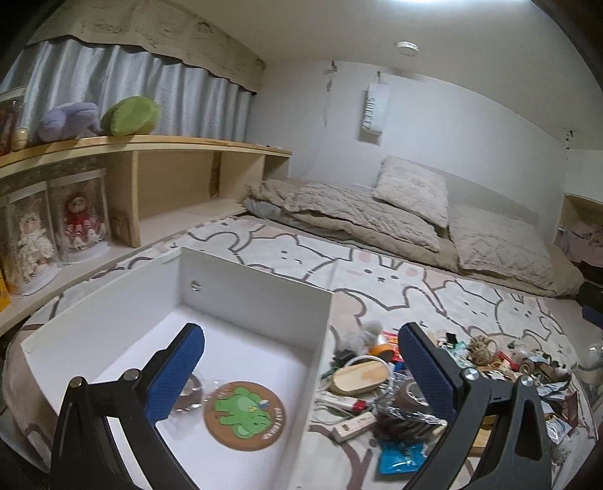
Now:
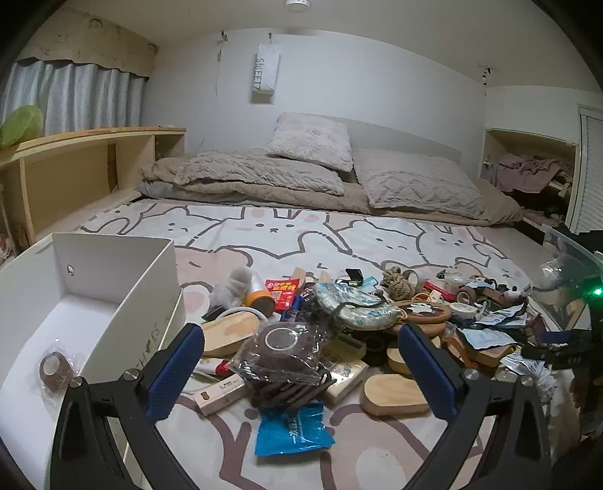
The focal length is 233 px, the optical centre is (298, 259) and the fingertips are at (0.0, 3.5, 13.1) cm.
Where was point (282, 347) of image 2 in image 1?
[418, 396]
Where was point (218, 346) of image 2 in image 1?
[356, 388]
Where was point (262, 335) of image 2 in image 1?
[404, 385]
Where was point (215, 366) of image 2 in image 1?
[351, 403]
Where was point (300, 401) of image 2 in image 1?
[423, 435]
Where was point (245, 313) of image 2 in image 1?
[377, 363]
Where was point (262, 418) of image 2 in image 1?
[382, 447]
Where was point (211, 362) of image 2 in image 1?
[347, 400]
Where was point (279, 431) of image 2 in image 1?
[397, 457]
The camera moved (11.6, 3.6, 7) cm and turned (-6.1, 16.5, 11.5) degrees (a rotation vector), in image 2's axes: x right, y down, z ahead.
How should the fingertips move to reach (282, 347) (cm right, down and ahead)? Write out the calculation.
Same point in image 1: (418, 396)
Lens distortion: too large to triangulate
Depth by eye ≈ 19.2 cm
Right of the camera ≈ -1.4 cm
Down from the camera ≈ 7.7 cm
From the fingertips = (right, down, depth) - fingertips = (-1.4, 7.7, 19.2) - (0.0, 3.5, 13.1) = (-1.4, 4.2, 6.1) cm
Between the fingers? no
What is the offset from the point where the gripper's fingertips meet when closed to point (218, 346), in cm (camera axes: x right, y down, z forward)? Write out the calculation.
Same point in image 1: (356, 388)
Lens distortion: too large to triangulate
Depth by eye ≈ 23.8 cm
Right of the camera ≈ -9.1 cm
Down from the camera ≈ 9.9 cm
From the fingertips = (right, down, depth) - fingertips = (-9.1, 9.9, 23.8) - (0.0, 3.5, 13.1) = (-9.1, 6.4, 10.7) cm
Between the fingers? no
